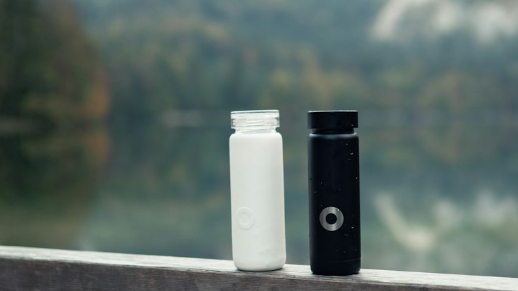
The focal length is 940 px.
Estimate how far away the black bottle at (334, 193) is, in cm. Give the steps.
Endpoints: (334, 111), (334, 275)
Actual size ≈ 29.9 cm
Apparent size = 275 − 111 = 164 px
Distance from the camera = focal length × actual size ÷ apparent size = 940 × 29.9 ÷ 164 = 171.4 cm
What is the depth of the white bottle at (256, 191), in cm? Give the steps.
Endpoints: (254, 111), (259, 271)
Actual size ≈ 30.0 cm
Apparent size = √((259 − 254)² + (271 − 111)²) = 160 px
Distance from the camera = focal length × actual size ÷ apparent size = 940 × 30.0 ÷ 160 = 176.2 cm
